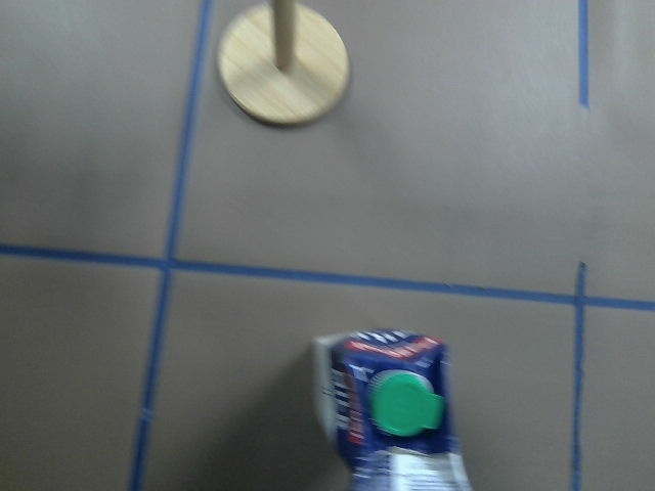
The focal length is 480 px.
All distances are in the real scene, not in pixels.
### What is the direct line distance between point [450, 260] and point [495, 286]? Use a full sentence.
The vector from point [450, 260] to point [495, 286] has a length of 2.0 inches.

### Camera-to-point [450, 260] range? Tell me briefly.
The camera depth at point [450, 260] is 18.2 inches.

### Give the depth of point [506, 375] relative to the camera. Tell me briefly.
Point [506, 375] lies at roughly 17.8 inches from the camera.

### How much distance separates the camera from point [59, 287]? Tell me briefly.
Point [59, 287] has a depth from the camera of 16.9 inches.

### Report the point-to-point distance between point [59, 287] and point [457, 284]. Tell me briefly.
From point [59, 287] to point [457, 284] it is 14.5 inches.

